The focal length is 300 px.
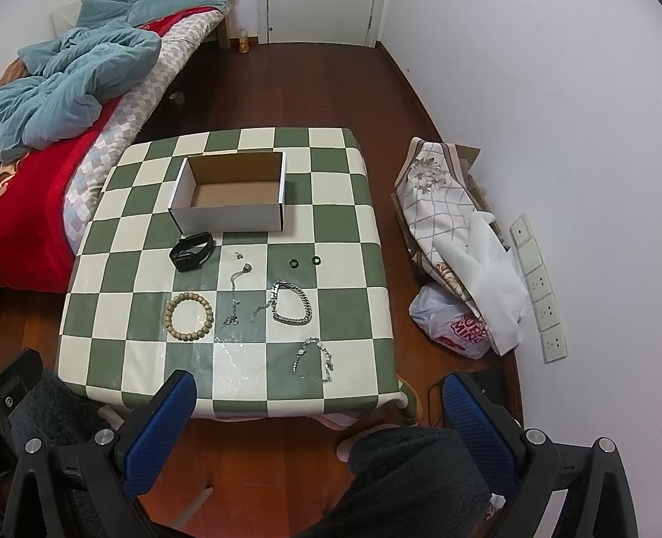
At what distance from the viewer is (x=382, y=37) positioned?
5.871 ft

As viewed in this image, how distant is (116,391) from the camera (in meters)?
0.327

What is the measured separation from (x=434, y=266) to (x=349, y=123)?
939 mm

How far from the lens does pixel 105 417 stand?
1.170 ft

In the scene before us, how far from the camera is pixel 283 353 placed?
391 mm

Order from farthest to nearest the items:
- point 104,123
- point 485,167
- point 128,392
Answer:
point 485,167 > point 104,123 > point 128,392

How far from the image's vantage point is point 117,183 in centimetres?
50.2

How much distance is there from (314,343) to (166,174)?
0.451 metres

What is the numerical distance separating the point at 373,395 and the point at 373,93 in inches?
66.56

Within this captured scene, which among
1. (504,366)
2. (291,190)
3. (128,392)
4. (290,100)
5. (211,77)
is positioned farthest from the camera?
(211,77)

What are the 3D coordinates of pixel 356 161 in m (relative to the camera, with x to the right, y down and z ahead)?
(0.053, -0.221, 0.579)

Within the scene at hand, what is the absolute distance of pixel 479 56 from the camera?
2.714 feet

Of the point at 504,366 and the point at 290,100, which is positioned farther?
the point at 290,100

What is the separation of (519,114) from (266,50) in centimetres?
191.4

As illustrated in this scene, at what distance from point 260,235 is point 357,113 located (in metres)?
1.232

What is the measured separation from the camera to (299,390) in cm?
37.0

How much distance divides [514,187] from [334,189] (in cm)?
65.7

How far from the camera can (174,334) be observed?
377 millimetres

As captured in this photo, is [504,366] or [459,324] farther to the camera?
[504,366]

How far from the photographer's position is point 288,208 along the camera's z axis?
505mm

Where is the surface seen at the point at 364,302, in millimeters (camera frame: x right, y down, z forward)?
(50, 50, 440)

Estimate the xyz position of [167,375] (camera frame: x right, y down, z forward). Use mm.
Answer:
(-232, 148, 353)

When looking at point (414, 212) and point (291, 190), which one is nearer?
point (291, 190)
